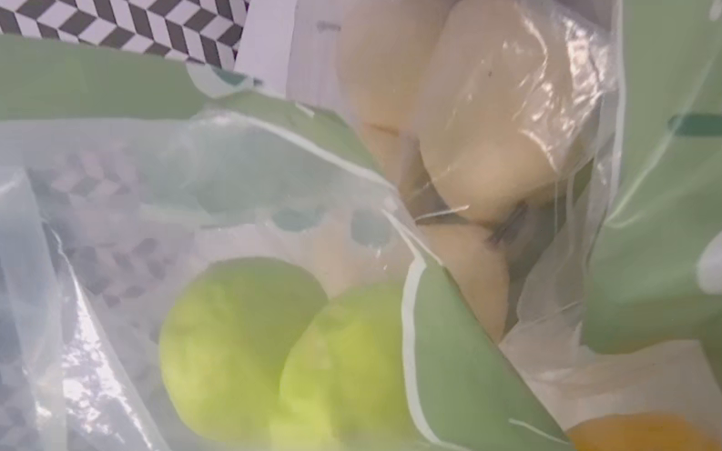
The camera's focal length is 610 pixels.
> Depth check: is the spot at pixel (162, 52) in front of the spot at pixel (706, 74) from the camera's point of view? True or false?
False
> Which one's nearer, the spot at pixel (89, 22) or the spot at pixel (680, 124)?
spot at pixel (680, 124)
> the spot at pixel (709, 39) further than 20 cm from cam
True or false?
False
